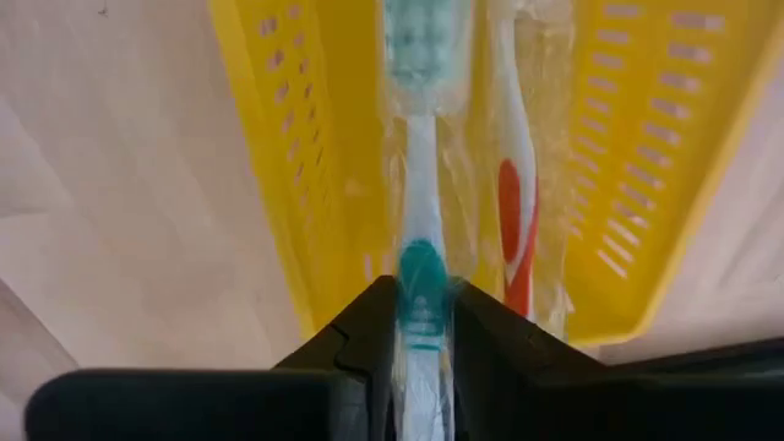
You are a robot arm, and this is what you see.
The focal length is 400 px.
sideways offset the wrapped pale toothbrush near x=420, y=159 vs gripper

left: 0.3 centimeters

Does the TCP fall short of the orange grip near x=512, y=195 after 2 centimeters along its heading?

no

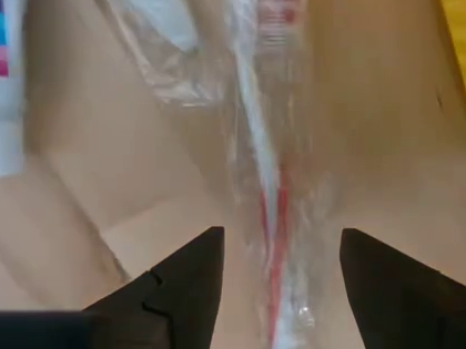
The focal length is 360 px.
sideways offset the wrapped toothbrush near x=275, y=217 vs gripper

left: 0.4 centimeters

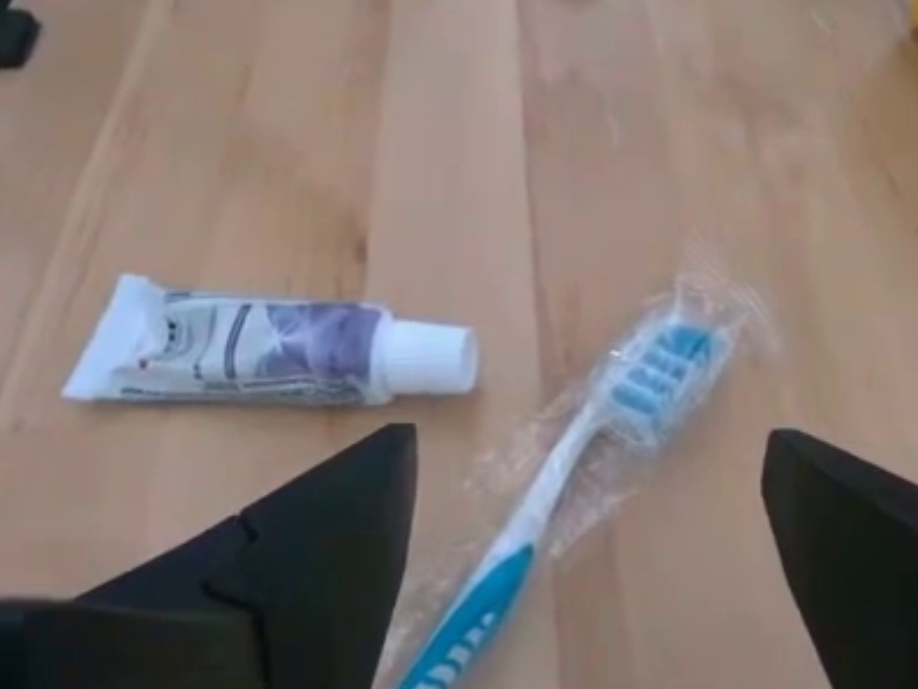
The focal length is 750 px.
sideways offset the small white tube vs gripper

left: 7.2 centimeters

